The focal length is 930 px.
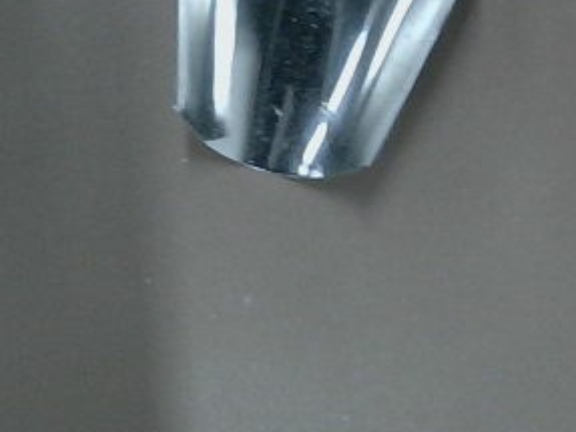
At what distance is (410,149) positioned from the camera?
0.326m

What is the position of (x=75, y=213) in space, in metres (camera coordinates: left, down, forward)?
(0.076, -0.001, 0.326)

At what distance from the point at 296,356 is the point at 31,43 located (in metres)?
0.145

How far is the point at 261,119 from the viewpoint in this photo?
30.8cm

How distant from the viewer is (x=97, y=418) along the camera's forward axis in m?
0.331

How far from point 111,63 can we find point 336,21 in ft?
0.268

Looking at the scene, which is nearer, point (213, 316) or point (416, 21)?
point (416, 21)

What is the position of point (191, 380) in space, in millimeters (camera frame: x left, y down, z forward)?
(34, 58, 331)

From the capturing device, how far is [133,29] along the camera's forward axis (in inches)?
12.68

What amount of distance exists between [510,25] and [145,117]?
13.1 centimetres

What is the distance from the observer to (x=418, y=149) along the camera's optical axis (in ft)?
1.071

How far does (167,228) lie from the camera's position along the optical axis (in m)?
0.327

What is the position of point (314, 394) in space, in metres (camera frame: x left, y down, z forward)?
(-0.009, 0.063, 0.332)

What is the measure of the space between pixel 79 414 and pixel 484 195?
163 mm

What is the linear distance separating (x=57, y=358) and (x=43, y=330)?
0.011 metres

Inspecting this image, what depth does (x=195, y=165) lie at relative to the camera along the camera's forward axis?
0.326 m

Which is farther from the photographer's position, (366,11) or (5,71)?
(5,71)

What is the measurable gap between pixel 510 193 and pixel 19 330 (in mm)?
180

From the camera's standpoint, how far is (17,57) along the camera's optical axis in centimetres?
32.2

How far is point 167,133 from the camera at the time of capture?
1.066ft

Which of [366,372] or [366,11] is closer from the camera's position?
[366,11]
